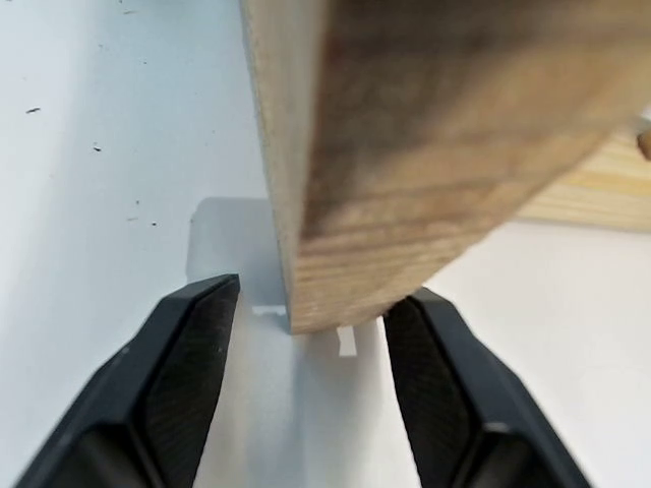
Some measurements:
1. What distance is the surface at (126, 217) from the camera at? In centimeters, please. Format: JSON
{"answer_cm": 10.4}
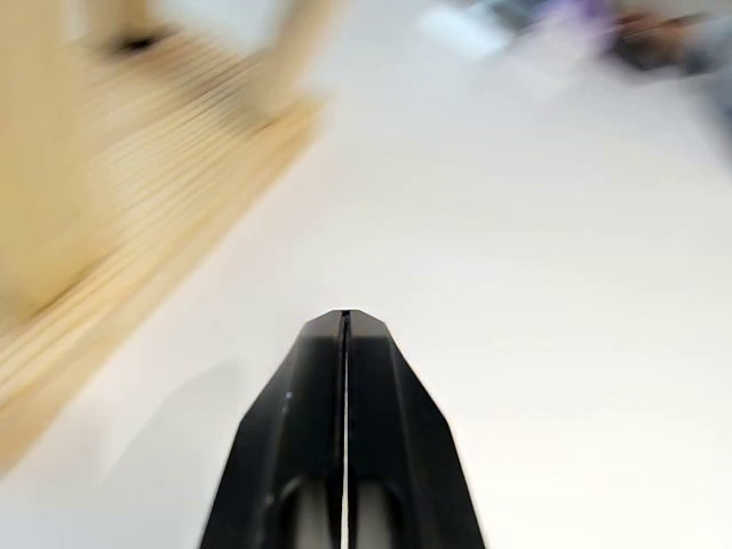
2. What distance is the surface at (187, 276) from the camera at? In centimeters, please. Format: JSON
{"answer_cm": 18.1}
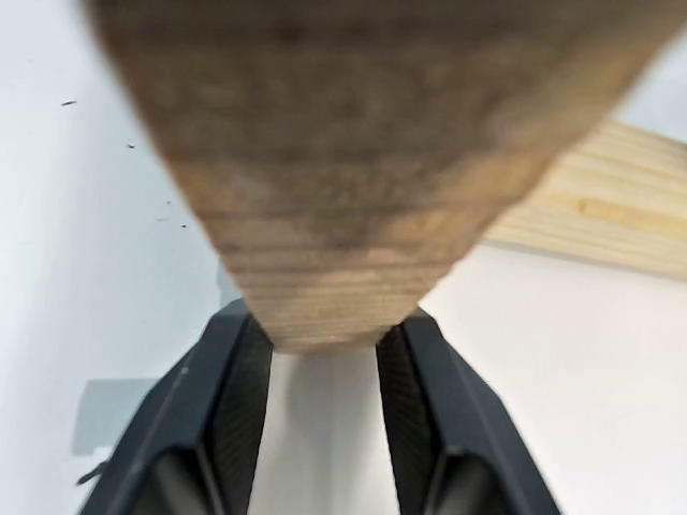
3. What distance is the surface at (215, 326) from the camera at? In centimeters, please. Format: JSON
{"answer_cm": 6.8}
